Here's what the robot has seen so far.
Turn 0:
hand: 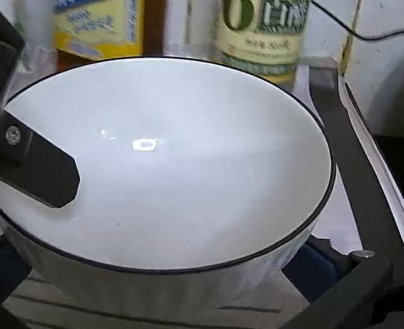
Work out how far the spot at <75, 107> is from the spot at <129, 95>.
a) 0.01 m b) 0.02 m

b

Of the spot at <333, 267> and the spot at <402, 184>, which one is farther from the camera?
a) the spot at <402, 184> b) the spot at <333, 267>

a

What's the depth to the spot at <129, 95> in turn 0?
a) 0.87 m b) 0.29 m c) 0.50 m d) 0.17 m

d

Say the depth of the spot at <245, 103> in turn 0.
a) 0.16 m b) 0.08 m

a

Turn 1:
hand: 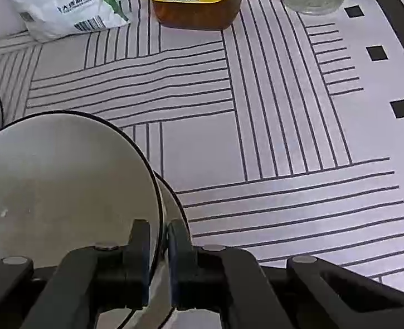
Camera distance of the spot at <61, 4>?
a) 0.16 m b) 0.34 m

b

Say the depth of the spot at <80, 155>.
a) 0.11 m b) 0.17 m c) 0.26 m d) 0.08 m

b

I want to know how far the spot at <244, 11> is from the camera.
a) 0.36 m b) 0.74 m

a

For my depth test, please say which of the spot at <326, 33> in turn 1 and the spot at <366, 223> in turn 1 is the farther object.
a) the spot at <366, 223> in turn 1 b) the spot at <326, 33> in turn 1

b

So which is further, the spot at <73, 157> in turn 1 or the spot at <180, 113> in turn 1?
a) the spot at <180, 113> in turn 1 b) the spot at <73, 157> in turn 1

a

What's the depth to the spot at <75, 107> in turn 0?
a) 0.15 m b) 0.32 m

a

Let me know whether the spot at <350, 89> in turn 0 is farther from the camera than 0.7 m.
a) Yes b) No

b

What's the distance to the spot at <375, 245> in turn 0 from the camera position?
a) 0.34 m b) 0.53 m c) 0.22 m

c

